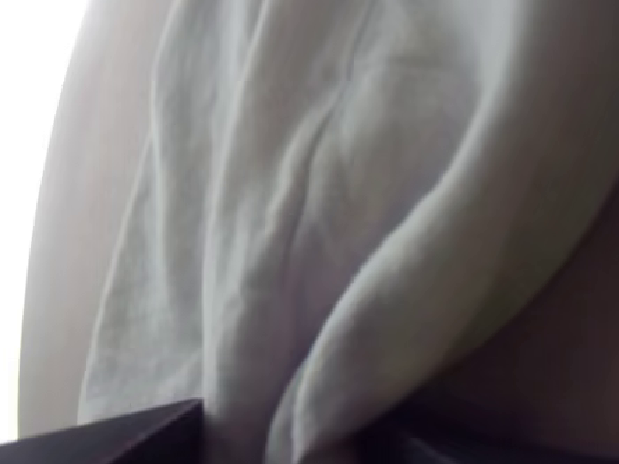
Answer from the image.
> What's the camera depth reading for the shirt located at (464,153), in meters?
around 0.079 metres
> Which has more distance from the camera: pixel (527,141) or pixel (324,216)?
pixel (324,216)
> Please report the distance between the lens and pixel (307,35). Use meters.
around 0.113 metres
